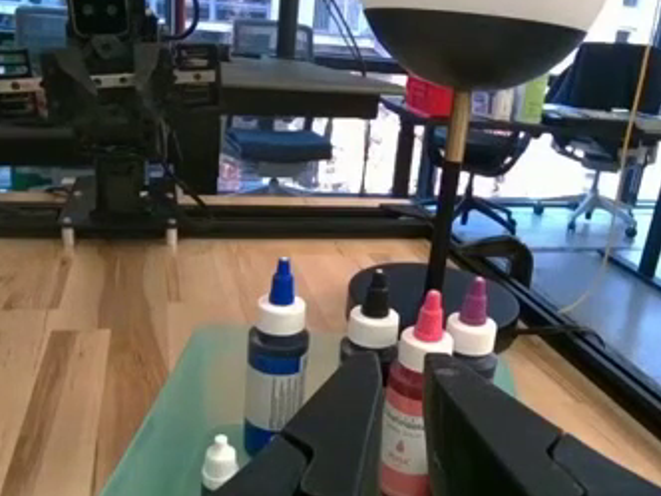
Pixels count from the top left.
Left or right of the gripper: the white cap located at <221, 455>? Tell me briefly.
It's left for the white cap located at <221, 455>.
Give me the depth of the white cap located at <221, 455>. Tell me briefly.
The white cap located at <221, 455> sits about 0.32 m away.
tool tip to the small bottle located at <371, 321>, distance please
Tell me briefly.
0.24 m, roughly.
Tell me the up/down offset of the white cap located at <221, 455> relative to the end effector's line of sight in the wrist image. Tell me briefly.
It's 0.14 m down.
